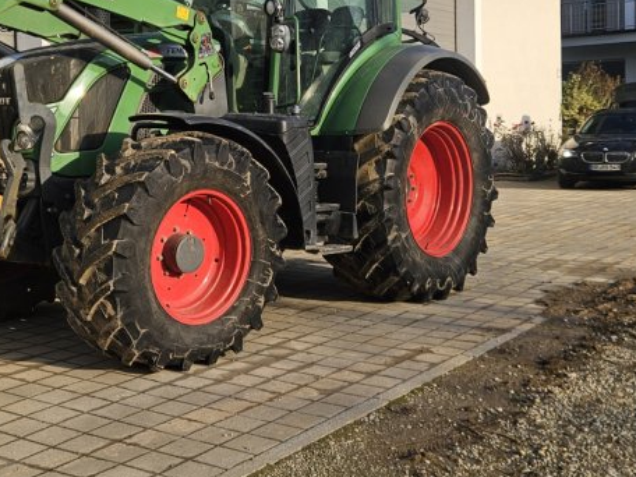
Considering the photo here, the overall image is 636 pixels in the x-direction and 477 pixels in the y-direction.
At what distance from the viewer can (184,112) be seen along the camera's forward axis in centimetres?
578

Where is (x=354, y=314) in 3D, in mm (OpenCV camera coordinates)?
(245, 507, 6680)

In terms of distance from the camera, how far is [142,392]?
4.82 meters

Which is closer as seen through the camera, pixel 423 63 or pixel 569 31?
pixel 423 63

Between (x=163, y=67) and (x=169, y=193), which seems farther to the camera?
(x=163, y=67)

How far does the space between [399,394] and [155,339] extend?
1.22m

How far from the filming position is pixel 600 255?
925 centimetres

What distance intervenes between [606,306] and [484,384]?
2.18 m

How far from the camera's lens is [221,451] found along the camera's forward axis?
13.3 feet

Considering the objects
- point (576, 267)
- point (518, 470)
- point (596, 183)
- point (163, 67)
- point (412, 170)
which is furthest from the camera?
point (596, 183)

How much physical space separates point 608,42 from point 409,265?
92.0ft

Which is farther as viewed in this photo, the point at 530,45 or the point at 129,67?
the point at 530,45

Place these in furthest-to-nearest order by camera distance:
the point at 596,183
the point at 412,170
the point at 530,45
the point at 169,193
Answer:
the point at 530,45, the point at 596,183, the point at 412,170, the point at 169,193

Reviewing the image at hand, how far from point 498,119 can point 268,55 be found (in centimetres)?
1485

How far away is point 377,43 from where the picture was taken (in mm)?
6960

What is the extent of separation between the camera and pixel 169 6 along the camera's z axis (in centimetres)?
560

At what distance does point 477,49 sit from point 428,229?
503 inches

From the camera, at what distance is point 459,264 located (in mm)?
7103

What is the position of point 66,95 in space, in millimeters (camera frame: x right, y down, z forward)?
(-1362, -773, 5235)

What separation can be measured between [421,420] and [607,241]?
6.29 metres

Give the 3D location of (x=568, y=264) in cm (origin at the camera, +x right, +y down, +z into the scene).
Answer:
(218, 22, 879)

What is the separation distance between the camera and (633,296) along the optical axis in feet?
23.8

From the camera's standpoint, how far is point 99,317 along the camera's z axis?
4.68 m
